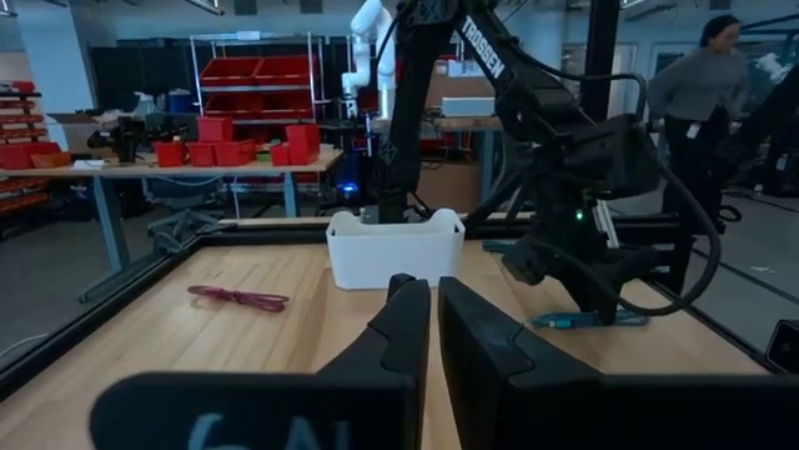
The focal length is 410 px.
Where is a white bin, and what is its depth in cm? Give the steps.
Pixel: (378, 251)
Edge pixels: (329, 251), (461, 247)
Size in pixels = sqrt((461 - 329)^2 + (251 - 247)^2) = 132 px
True size ≈ 18.2 cm
Distance from the camera = focal length * true size / size in pixels = 410 * 18.2 / 132 = 56.5 cm
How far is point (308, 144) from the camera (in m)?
2.25
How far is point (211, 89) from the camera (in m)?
3.88
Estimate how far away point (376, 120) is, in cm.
229.3
